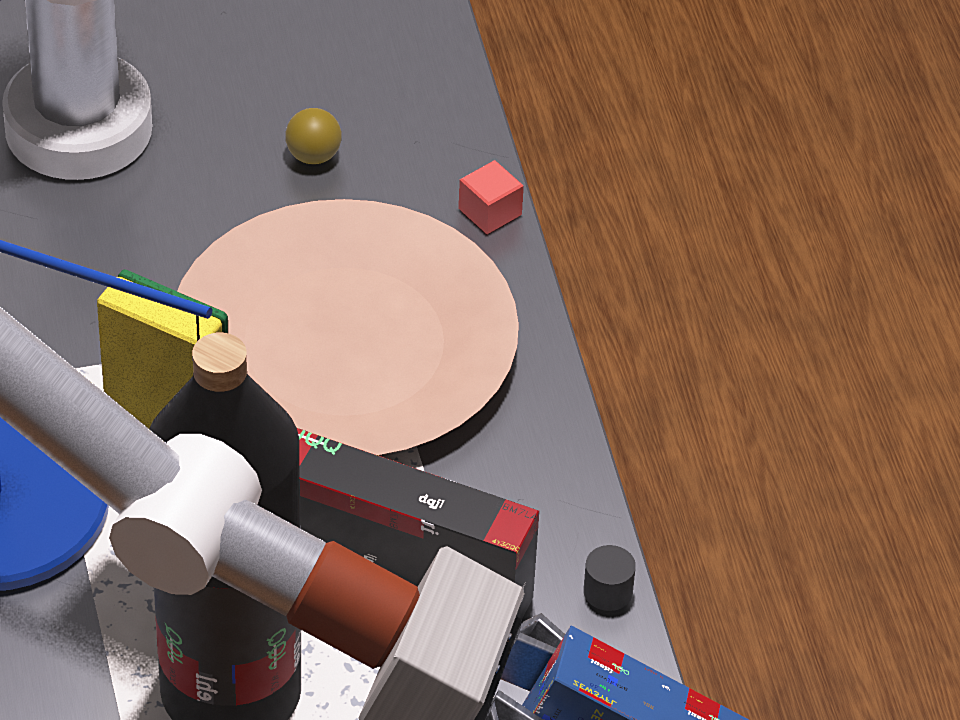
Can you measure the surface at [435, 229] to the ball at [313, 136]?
0.4 feet.
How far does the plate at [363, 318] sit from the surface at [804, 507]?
2.9 feet.
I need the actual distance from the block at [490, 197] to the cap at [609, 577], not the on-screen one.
1.1 feet.
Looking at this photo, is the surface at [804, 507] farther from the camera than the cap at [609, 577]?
Yes.
